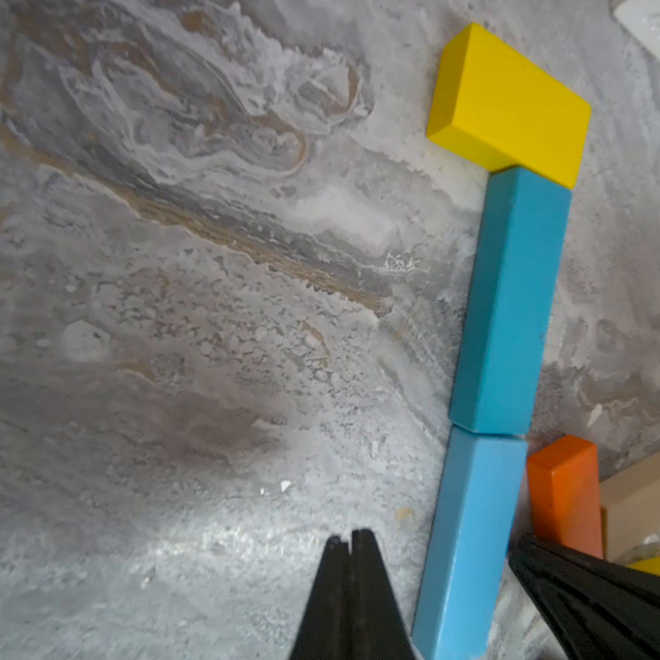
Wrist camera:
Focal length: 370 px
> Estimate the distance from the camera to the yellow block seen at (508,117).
about 12.2 cm
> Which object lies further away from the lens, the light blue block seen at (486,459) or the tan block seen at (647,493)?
the tan block
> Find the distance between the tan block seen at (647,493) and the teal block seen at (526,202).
about 15.7 cm
